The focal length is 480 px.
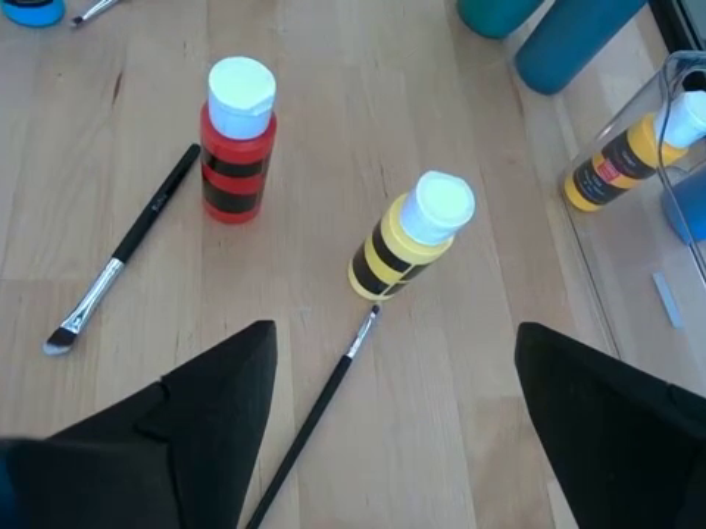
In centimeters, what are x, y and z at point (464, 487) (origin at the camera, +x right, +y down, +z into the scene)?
(6.0, 12.0, 25.7)

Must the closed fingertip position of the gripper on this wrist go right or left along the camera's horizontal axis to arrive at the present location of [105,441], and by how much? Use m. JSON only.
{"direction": "left", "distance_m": 0.041}

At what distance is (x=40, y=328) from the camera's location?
23.0 cm

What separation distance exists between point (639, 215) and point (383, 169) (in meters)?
0.209

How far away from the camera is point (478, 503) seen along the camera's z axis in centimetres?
25.6

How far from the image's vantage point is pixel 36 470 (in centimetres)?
3.7

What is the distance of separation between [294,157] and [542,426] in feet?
0.796

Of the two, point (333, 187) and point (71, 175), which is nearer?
point (71, 175)

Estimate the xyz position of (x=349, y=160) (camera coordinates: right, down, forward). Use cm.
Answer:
(-0.2, -6.8, 31.3)

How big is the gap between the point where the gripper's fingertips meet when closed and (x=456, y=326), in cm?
18.9

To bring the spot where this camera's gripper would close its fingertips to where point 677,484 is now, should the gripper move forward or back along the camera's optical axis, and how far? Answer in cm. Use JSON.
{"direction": "back", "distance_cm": 4.9}

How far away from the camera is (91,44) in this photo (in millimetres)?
293

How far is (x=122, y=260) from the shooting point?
0.246 m

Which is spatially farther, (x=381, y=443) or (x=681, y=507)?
(x=381, y=443)

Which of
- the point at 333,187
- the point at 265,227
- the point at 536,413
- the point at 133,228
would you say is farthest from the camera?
the point at 333,187

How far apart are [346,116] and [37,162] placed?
0.608 ft

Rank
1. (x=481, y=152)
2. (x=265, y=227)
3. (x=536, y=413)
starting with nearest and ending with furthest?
(x=536, y=413)
(x=265, y=227)
(x=481, y=152)

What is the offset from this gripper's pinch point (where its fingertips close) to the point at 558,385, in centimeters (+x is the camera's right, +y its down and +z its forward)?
(2.7, 0.5, -2.1)

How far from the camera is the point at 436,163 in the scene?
0.331 m

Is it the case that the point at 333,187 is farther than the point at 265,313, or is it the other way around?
the point at 333,187

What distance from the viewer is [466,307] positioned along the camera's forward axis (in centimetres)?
29.7

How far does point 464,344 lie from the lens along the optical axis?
287 mm

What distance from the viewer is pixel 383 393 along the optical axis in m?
0.264

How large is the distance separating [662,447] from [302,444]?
0.656ft

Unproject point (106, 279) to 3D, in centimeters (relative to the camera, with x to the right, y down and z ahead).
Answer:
(-12.4, 0.8, 24.1)

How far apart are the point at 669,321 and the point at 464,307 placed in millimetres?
163

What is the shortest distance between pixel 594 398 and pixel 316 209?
232 millimetres
